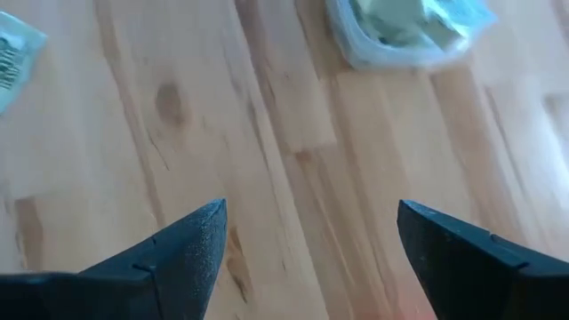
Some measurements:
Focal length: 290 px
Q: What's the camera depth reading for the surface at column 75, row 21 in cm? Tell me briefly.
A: Close to 20.6 cm.
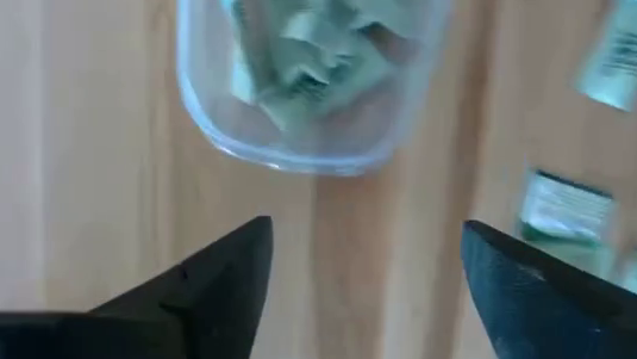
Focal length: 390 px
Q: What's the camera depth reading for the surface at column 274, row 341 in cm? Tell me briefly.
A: Close to 21.5 cm.
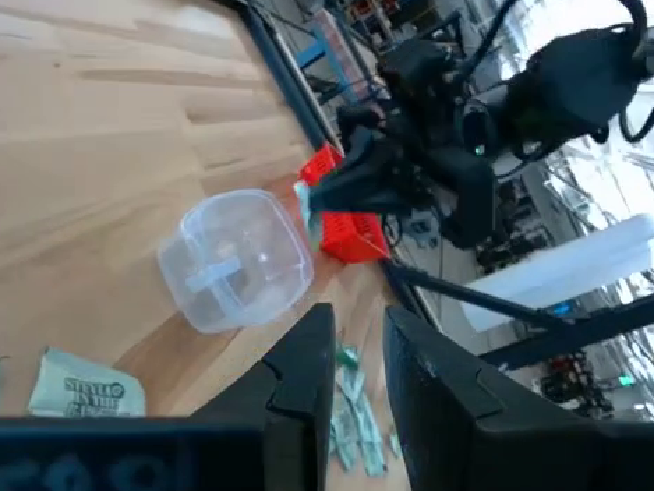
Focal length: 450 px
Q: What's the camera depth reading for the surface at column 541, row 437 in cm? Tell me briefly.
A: Close to 5.0 cm.
